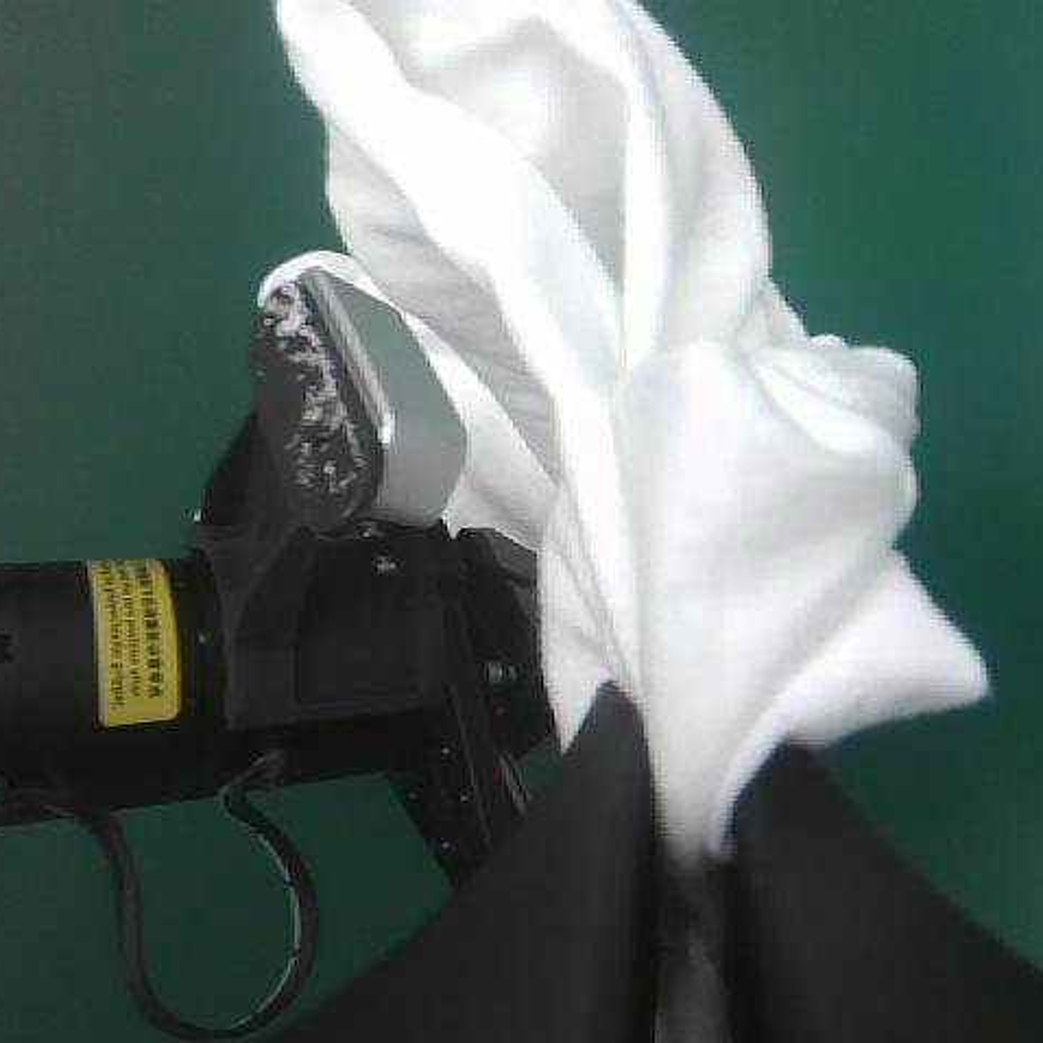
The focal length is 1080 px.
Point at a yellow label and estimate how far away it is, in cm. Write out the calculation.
Position in the image: (129, 638)
Edges: (129, 560), (143, 723)
Span in pixels = sqrt((143 - 129)^2 + (723 - 560)^2) = 164 px
Real span: about 3.9 cm
Distance from the camera = focal length * real span / span in pixels = 1080 * 3.9 / 164 = 25.7 cm
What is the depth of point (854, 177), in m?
0.333
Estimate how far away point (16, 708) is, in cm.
22.9
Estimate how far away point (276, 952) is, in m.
0.429
